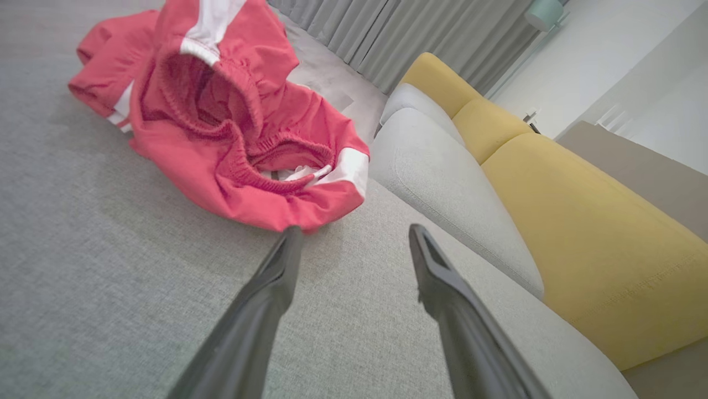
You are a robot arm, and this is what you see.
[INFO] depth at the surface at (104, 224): 156 mm
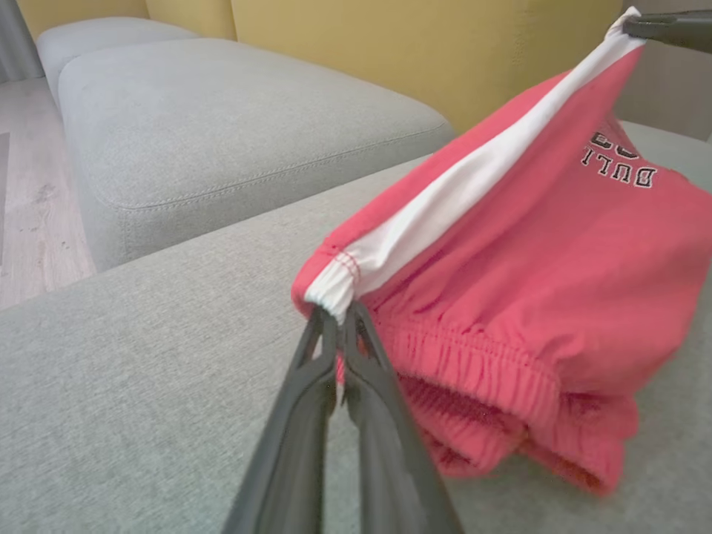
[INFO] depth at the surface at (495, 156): 146 mm
